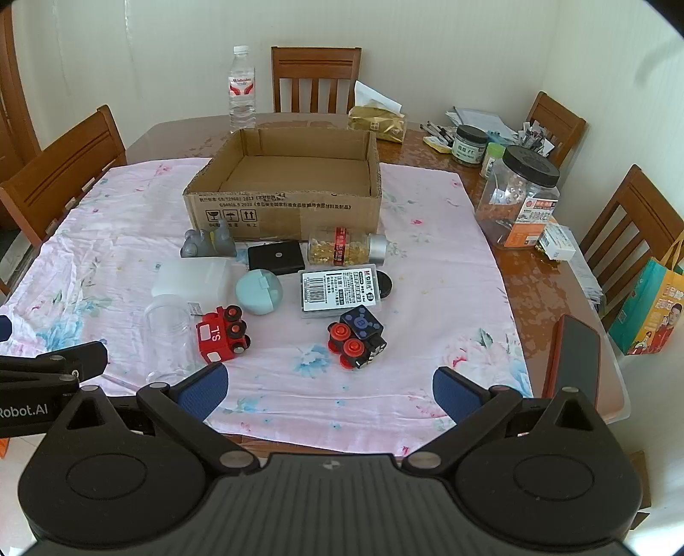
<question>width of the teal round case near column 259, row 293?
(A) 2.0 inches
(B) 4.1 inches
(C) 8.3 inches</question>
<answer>(A) 2.0 inches</answer>
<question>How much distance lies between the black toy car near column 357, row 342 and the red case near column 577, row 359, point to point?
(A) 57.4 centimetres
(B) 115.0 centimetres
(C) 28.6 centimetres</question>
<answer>(C) 28.6 centimetres</answer>
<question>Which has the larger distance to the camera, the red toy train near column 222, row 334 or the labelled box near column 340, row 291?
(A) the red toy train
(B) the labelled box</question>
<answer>(B) the labelled box</answer>
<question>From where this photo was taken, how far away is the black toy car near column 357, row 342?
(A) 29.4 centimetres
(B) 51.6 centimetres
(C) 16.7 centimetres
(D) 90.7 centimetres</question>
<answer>(A) 29.4 centimetres</answer>
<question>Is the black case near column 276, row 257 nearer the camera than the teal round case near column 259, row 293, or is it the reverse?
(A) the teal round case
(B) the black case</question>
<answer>(A) the teal round case</answer>
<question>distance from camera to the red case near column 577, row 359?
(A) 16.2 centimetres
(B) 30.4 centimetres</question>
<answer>(B) 30.4 centimetres</answer>
